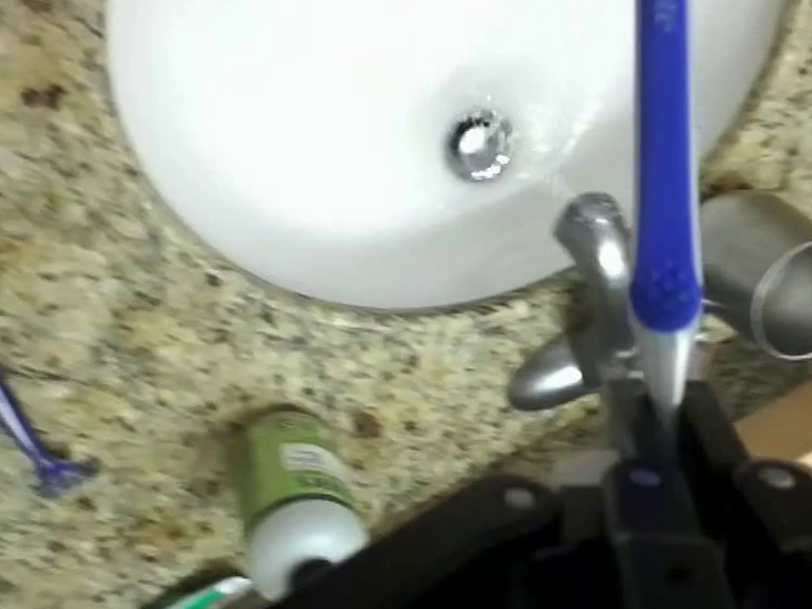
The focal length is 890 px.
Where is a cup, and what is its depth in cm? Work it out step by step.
Position in the image: (761, 251)
Edge pixels: (737, 332), (810, 218)
Span in the image = √((810 − 737)² + (332 − 218)²) = 135 px
Real span ≈ 8.3 cm
Depth = focal length × real span ÷ span in the image = 890 × 8.3 ÷ 135 = 54.7 cm
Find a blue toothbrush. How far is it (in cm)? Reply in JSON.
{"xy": [665, 118], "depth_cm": 15.5}
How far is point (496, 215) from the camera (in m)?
0.596
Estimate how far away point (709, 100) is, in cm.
59.9
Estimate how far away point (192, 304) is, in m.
0.523
